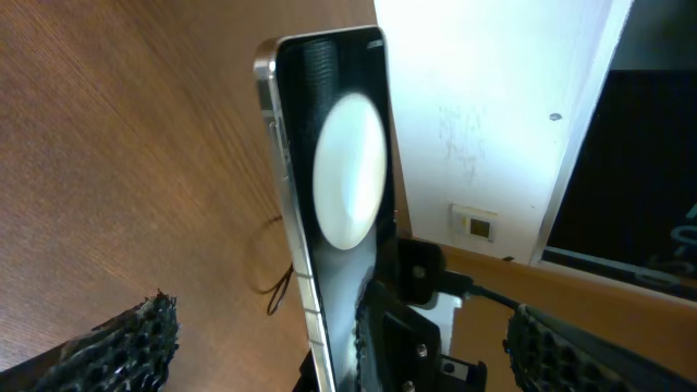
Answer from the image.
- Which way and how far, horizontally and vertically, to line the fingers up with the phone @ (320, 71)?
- Approximately 0.008 m left and 0.059 m up.
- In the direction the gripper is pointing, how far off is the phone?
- 0.041 m along the approach axis.
